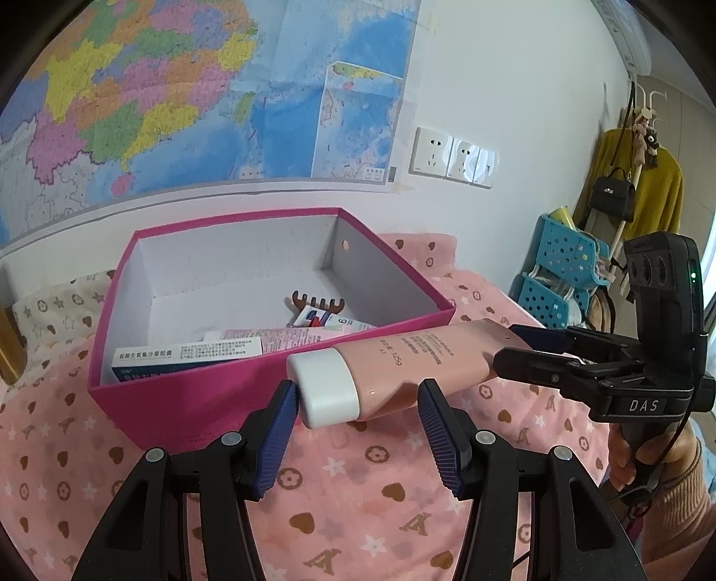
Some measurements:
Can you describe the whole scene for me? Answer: An open box with pink edges holds a few small cartons and a brown comb-like item, and it sits on a pink patterned cloth below a colorful map on the wall. In front of it, a black gripper device marked DAS, held by a person's hand, grips a pinkish tube with a white cap. Blue baskets and hanging clothes are in the background on the right.
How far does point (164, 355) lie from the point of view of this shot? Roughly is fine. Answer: 15 centimetres.
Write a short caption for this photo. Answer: A hand-held gripper device holds a capped tube in front of an open box beneath a wall map.
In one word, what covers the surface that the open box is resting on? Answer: Cloth
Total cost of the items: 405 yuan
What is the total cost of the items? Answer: The total cost of the items is 405 yuan.
